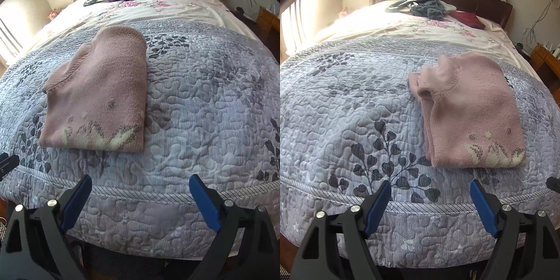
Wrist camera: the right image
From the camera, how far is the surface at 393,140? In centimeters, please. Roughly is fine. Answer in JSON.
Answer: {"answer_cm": 24}
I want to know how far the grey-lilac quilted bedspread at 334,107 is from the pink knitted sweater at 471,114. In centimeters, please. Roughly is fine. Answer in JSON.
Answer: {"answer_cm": 30}
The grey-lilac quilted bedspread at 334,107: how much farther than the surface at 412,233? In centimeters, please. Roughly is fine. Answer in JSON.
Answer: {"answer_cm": 8}
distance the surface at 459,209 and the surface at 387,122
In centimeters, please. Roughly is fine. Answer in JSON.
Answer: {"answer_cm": 21}
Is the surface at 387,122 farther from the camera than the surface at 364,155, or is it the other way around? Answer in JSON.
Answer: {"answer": "surface at 387,122"}
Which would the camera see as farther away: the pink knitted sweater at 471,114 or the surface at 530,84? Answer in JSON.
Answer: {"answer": "surface at 530,84"}
